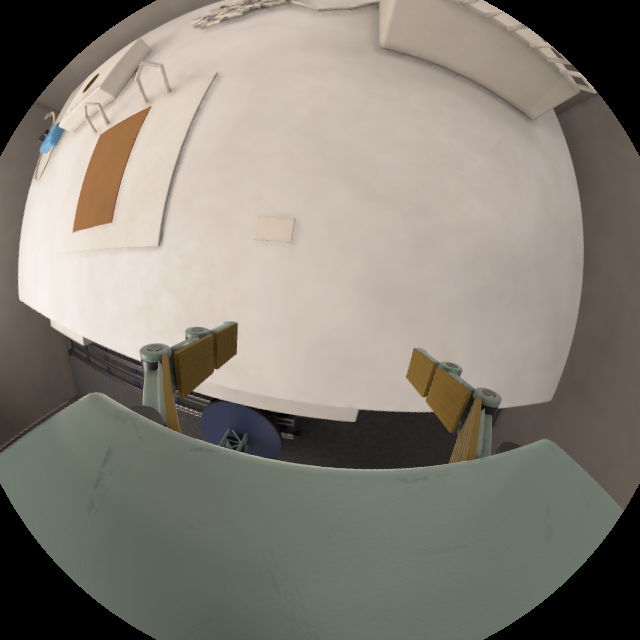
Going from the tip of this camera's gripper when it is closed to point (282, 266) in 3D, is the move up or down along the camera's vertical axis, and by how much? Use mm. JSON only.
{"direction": "up", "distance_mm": 123}

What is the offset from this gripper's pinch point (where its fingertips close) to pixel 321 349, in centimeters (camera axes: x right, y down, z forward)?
(-0.2, 2.3, 19.4)

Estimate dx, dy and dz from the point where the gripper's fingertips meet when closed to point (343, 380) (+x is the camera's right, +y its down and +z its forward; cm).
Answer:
(4.1, 8.6, 20.6)

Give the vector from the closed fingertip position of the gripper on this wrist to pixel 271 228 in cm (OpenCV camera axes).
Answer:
(-8.9, -19.0, 14.9)

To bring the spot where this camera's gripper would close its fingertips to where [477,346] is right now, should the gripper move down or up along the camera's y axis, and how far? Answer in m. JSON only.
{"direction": "down", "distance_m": 0.027}

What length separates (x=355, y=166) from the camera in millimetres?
321

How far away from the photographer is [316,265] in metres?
0.362

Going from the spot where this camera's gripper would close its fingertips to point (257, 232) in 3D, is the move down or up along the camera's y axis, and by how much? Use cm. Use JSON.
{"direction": "up", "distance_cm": 18.5}

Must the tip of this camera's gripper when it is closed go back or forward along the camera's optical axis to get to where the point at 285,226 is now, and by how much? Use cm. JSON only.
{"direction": "forward", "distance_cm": 14.8}

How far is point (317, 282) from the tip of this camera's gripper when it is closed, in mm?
195

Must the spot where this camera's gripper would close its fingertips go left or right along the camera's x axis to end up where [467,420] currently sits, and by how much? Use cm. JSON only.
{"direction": "right", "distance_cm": 8.1}

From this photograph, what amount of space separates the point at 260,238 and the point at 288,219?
5.9 cm

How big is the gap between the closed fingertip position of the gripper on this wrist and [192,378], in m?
0.117

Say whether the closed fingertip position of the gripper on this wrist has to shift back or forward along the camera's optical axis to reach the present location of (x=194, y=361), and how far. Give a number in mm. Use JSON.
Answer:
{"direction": "back", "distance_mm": 72}

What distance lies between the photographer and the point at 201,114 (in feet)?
0.946

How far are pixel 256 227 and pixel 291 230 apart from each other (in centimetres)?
6.4

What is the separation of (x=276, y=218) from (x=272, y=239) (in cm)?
3.9

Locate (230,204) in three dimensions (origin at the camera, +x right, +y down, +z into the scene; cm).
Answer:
(-16.7, -21.6, 34.1)

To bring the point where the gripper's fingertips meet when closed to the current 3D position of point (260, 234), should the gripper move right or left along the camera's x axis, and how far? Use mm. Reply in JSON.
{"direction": "left", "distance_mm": 109}

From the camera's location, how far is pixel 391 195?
1.084ft
